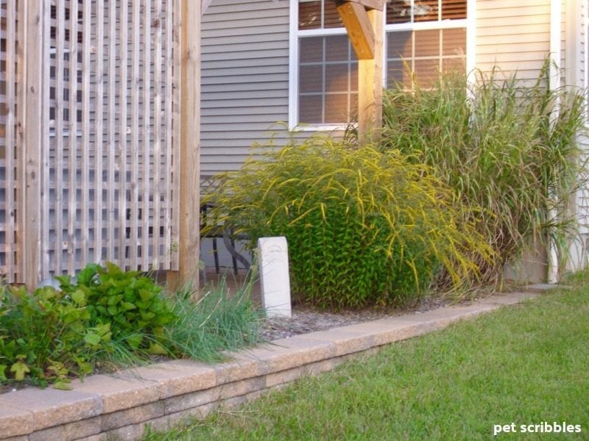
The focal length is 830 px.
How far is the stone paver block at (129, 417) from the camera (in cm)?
346.5
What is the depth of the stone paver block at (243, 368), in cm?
402.3
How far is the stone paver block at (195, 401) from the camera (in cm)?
376.0
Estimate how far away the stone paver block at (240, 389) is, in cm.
403.9
